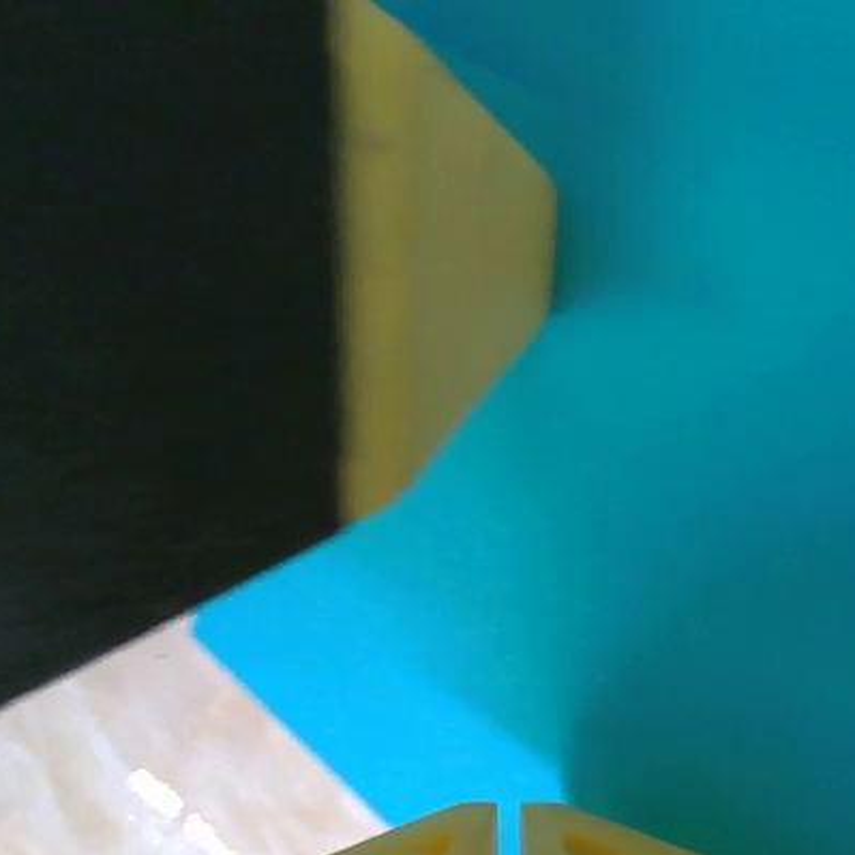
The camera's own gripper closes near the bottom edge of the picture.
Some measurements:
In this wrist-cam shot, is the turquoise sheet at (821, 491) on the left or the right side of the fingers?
right
